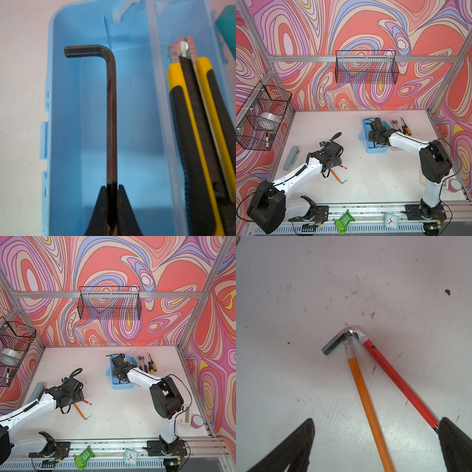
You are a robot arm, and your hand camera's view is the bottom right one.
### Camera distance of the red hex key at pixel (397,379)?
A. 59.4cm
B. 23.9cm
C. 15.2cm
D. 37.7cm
C

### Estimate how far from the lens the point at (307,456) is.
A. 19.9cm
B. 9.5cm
B

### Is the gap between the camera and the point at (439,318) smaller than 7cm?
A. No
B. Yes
A

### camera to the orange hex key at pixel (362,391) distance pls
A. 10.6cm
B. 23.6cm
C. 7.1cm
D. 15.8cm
D

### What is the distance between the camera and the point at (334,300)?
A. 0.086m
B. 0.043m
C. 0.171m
C

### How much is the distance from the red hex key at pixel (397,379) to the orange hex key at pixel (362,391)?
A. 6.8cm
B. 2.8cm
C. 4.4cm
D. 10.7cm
C

